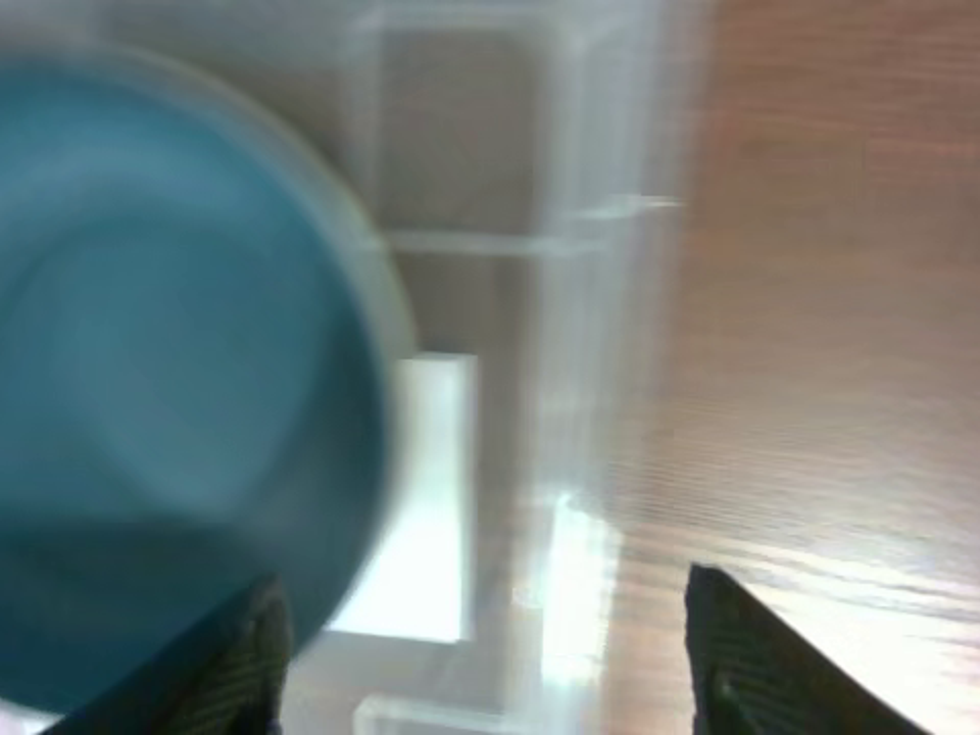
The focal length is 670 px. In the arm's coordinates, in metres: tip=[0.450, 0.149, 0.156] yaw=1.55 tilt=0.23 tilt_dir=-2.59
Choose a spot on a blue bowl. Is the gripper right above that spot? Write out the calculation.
Blue bowl: pixel (107, 397)
Going straight down, the gripper lands at: (528, 361)
Offset right in the picture ≈ -0.160 m
Offset up in the picture ≈ -0.015 m
Picture right, in the arm's axes = (cos(yaw), sin(yaw)) = (cos(1.55), sin(1.55)) = (0.021, 1.000)
Picture up, in the arm's axes = (-sin(yaw), cos(yaw)) = (-1.000, 0.021)
Move = offset right × picture right + offset up × picture up = -0.160 × (0.021, 1.000) + (-0.015) × (-1.000, 0.021) = (0.012, -0.160) m
Goal = tip + move = (0.450, 0.149) + (0.012, -0.160) = (0.462, -0.011) m
Length of the move = √(0.012² + (-0.160)²) = 0.160 m
Lined up (within 0.02 m)? 0.160 ≥ 0.02, so no
